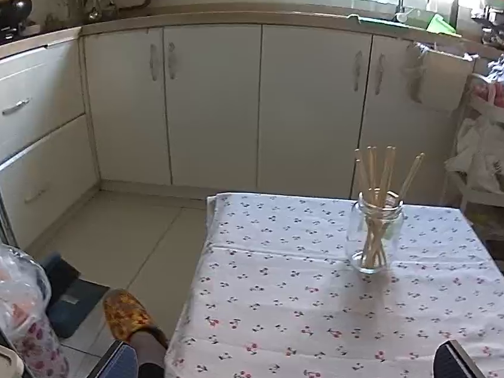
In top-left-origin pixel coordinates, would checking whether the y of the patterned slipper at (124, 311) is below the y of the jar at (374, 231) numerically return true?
no
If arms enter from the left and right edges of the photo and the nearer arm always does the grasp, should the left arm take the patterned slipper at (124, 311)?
yes
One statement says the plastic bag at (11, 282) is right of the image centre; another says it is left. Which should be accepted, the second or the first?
the second
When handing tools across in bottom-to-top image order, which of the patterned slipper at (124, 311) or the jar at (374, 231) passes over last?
the jar
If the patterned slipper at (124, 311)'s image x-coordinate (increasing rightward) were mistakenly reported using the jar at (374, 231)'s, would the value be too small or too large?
too large
